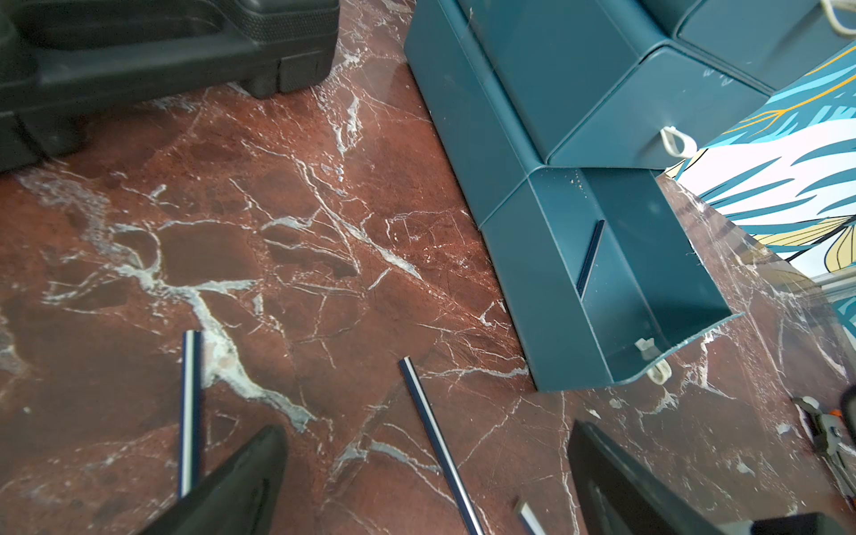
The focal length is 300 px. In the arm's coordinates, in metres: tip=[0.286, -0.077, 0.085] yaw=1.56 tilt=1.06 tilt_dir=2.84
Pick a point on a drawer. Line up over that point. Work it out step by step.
Drawer: pixel (774, 39)
Going straight down, the gripper lands at: (360, 440)
Error right in the image: about 0.149 m
Error up in the image: about 0.171 m
Image right, in the arm's axes = (cos(yaw), sin(yaw)) = (cos(1.56), sin(1.56)) = (0.011, 1.000)
Image up, in the arm's axes = (-sin(yaw), cos(yaw)) = (-1.000, 0.011)
Move = error right * image right + error up * image up = 0.149 * (0.011, 1.000) + 0.171 * (-1.000, 0.011) = (-0.169, 0.151) m
Goal = tip + move = (0.286, -0.077) + (-0.169, 0.151) = (0.117, 0.074) m
Length of the move = sqrt((-0.169)^2 + 0.151^2) = 0.227 m
Lined up to begin with (within 0.02 m)? 0.227 >= 0.02, so no
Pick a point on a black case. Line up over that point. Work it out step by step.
Black case: pixel (87, 54)
Going straight down, the gripper lands at: (360, 440)
Error right in the image: about -0.151 m
Error up in the image: about 0.139 m
Image right, in the arm's axes = (cos(yaw), sin(yaw)) = (cos(1.56), sin(1.56)) = (0.011, 1.000)
Image up, in the arm's axes = (-sin(yaw), cos(yaw)) = (-1.000, 0.011)
Move = error right * image right + error up * image up = -0.151 * (0.011, 1.000) + 0.139 * (-1.000, 0.011) = (-0.141, -0.149) m
Goal = tip + move = (0.286, -0.077) + (-0.141, -0.149) = (0.145, -0.226) m
Length of the move = sqrt((-0.141)^2 + (-0.149)^2) = 0.205 m
Lined up to begin with (within 0.02 m)? 0.205 >= 0.02, so no
